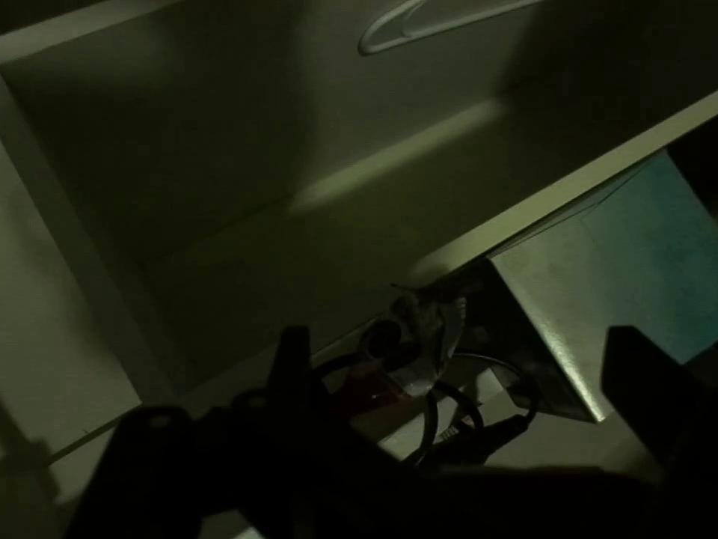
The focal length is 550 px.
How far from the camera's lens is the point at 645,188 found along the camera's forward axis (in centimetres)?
31.8

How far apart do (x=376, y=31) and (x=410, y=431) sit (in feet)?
0.944

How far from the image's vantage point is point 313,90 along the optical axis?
17.67 inches

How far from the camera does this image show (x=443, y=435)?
392mm

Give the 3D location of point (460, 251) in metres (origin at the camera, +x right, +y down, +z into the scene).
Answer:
(0.051, -0.009, 0.276)

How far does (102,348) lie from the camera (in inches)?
23.64

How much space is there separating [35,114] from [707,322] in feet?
1.260

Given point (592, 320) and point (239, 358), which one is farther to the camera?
point (239, 358)

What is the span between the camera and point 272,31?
0.341m

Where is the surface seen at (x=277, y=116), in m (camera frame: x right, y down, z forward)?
(-0.068, -0.127, 0.457)

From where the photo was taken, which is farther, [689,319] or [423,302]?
[689,319]

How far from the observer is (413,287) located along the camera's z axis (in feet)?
0.856

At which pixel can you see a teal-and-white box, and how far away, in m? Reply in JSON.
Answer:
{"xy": [645, 248], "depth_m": 0.312}

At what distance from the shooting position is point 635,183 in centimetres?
31.8

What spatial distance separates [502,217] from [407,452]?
0.182 m

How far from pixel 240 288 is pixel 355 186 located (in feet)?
0.641

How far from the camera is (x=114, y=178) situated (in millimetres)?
404

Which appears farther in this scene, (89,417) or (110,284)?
(89,417)

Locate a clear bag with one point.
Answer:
[432, 347]
